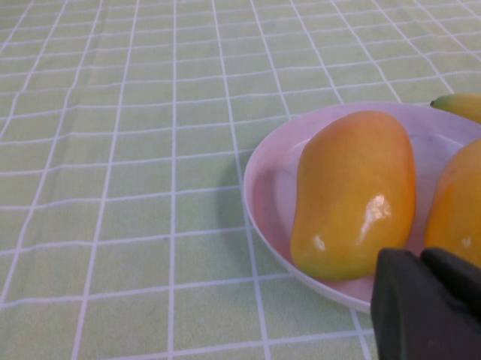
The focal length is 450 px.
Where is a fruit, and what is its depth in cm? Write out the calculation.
Location: (356, 200)
Edges: (297, 189), (415, 202)
Size in the image = sqrt((415 - 297)^2 + (202 - 189)^2) = 119 px
Real size ≈ 6.3 cm
Depth = focal length * real size / size in the image = 450 * 6.3 / 119 = 23.8 cm
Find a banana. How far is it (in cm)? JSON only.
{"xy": [463, 104], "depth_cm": 33.7}
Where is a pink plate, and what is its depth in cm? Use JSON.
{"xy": [438, 133], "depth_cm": 34.0}
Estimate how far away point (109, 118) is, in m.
0.395
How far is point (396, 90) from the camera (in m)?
0.404
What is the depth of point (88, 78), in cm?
44.9
